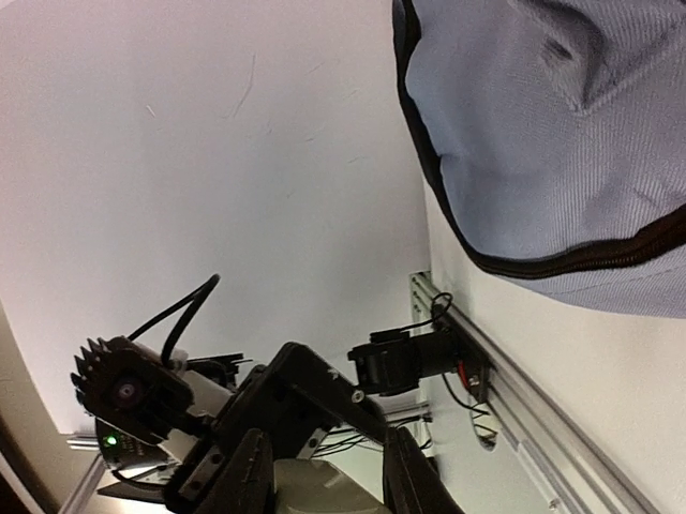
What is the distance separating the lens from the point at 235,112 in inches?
22.99

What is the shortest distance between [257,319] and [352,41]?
0.535m

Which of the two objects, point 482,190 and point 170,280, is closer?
point 482,190

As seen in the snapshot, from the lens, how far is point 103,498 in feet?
1.958

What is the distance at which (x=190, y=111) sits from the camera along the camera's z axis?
0.577m

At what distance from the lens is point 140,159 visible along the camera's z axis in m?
0.589

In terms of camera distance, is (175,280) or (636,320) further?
(175,280)

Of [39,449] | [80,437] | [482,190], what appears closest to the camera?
[482,190]

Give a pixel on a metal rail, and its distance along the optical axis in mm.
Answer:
[504, 365], 378 mm

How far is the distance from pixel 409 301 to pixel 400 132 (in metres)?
0.313

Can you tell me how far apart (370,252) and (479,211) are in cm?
48.3

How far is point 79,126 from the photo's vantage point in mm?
561

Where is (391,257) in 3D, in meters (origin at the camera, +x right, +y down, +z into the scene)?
(0.102, 0.000, 0.666)

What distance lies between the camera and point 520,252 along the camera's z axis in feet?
0.474

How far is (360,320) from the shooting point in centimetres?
69.5

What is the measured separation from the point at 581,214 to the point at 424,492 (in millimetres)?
93

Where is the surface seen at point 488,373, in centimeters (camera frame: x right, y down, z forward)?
(18.8, 14.2, 41.4)

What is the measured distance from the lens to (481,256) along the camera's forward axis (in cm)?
18.4
